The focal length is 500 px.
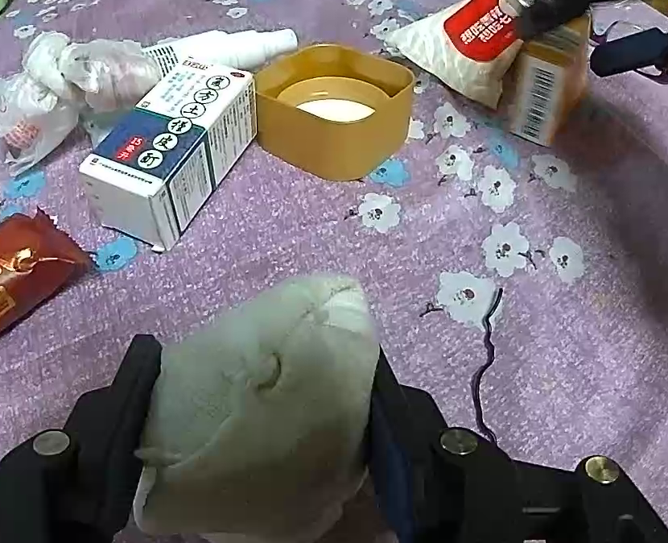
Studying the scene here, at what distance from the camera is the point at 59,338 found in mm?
154

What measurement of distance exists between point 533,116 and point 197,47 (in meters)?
0.172

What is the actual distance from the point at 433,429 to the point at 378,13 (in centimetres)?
33.1

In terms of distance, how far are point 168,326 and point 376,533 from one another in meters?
0.095

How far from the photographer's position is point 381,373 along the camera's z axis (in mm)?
105

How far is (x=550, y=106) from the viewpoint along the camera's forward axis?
219 millimetres

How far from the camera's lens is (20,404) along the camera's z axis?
0.446 feet

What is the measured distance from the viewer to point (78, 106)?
201 millimetres

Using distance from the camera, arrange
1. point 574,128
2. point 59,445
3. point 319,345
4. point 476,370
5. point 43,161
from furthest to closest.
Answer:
point 574,128
point 43,161
point 476,370
point 319,345
point 59,445

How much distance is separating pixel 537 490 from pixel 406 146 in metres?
0.181

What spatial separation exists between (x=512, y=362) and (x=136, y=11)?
1.276 feet

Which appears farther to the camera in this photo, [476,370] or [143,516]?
[476,370]

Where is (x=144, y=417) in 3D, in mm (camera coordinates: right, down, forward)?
(-36, 29, 89)

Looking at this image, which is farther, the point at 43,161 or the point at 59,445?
the point at 43,161

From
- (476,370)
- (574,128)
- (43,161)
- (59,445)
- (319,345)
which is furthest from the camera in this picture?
(574,128)

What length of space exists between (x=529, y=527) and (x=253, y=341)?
0.204ft

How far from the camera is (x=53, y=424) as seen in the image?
133mm

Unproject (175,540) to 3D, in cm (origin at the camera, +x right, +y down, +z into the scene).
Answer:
(-4.0, 7.5, 11.6)

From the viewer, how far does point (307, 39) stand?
1.014ft

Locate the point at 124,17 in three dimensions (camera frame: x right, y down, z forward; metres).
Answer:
(-0.170, -0.211, 0.345)

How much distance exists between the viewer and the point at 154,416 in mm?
88

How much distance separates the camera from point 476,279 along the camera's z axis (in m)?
0.178

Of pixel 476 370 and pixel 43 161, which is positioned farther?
pixel 43 161
